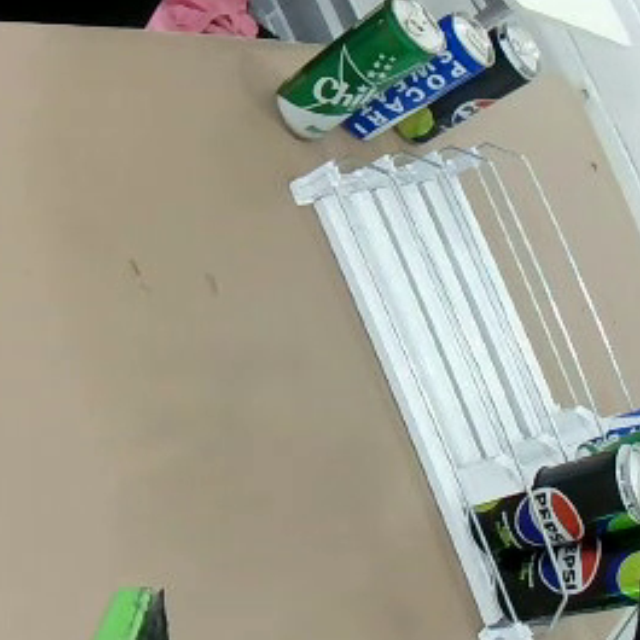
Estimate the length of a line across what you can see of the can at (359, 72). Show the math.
True size ≈ 4.5 cm
Endpoints: (336, 40), (374, 91)
Apparent size = √((374 - 336)² + (91 - 40)²) = 64 px
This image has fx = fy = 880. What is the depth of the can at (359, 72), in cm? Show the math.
Depth = focal length · true size / apparent size = 880 · 4.5 / 64 = 61.9 cm
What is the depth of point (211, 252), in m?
0.554
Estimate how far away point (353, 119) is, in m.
0.697
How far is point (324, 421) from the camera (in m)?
0.573
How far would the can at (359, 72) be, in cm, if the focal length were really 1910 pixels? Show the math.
Depth = focal length · true size / apparent size = 1910 · 4.5 / 64 = 134.3 cm
